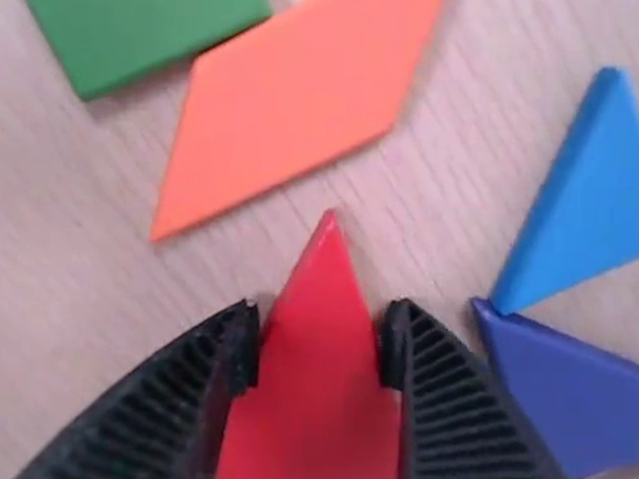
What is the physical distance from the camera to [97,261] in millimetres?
119

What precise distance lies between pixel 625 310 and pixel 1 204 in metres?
0.126

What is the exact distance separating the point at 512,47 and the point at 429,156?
2.3 cm

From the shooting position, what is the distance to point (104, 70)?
0.098m

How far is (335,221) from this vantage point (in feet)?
0.373

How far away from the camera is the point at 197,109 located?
0.342 ft

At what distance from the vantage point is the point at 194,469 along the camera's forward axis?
3.62 inches

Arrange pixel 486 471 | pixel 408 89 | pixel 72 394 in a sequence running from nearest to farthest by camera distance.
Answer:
1. pixel 486 471
2. pixel 408 89
3. pixel 72 394

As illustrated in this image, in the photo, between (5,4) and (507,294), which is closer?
(5,4)

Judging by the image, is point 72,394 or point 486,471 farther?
point 72,394

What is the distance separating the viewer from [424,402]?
9.8 centimetres

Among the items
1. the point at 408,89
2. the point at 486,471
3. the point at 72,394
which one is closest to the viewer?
the point at 486,471

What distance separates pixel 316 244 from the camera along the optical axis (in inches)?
4.53

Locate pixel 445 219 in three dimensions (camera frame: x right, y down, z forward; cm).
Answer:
(2.4, -0.4, 11.6)

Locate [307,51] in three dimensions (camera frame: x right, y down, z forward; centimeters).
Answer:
(-0.2, -3.2, 10.1)

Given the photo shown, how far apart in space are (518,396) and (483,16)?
0.078 metres

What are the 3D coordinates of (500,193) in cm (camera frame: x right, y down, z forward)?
(3.4, -0.9, 11.5)

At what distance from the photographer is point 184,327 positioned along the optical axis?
125 millimetres

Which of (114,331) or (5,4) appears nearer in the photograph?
(5,4)

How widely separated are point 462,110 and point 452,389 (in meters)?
0.049

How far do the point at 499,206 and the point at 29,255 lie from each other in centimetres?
9.4

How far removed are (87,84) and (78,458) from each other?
0.196 ft

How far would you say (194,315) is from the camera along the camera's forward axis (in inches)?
4.90
